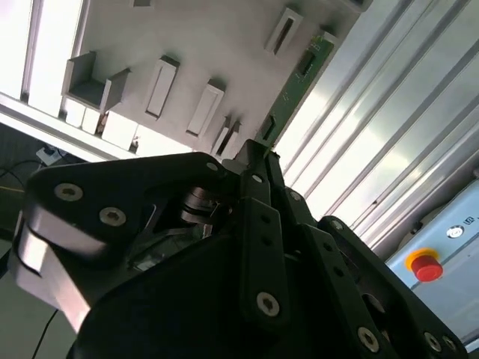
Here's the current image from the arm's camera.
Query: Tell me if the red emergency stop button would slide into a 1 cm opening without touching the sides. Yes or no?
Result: no
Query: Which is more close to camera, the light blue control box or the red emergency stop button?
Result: red emergency stop button
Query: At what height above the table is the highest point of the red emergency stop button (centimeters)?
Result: 6.3
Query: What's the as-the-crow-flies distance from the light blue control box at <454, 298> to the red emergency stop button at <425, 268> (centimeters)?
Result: 11.3
